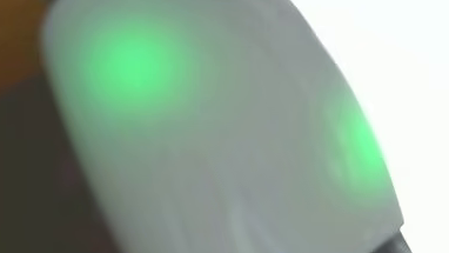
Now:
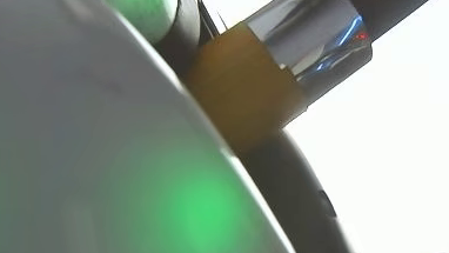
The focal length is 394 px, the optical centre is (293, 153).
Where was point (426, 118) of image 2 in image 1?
out of view
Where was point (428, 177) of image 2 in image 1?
out of view
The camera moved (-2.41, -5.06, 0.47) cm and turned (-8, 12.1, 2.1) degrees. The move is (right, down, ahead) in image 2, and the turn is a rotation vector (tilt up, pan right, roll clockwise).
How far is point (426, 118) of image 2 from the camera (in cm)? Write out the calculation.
In image 1: out of view, so can't triangulate
Estimated depth ≈ 45.3 cm
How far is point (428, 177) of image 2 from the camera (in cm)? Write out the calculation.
In image 1: out of view, so can't triangulate
Estimated depth ≈ 52.5 cm
